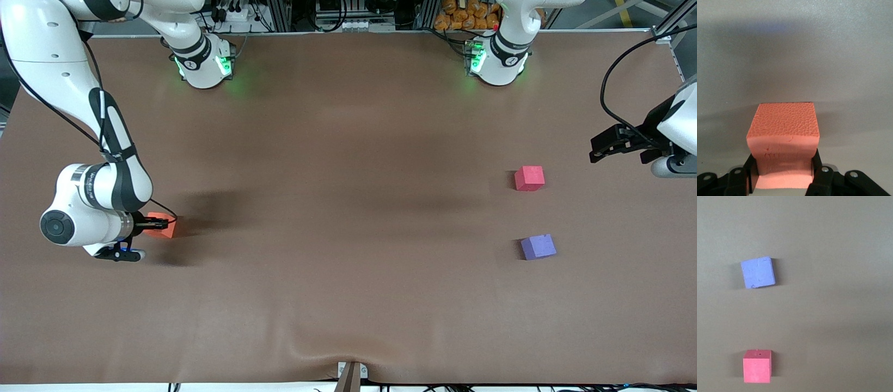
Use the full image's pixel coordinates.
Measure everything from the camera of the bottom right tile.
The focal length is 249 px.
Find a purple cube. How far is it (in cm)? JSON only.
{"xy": [759, 273], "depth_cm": 52.3}
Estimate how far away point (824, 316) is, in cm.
59.6
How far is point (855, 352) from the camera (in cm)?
61.1
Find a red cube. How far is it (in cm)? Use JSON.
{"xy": [758, 366], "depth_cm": 56.2}
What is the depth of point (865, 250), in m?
0.567
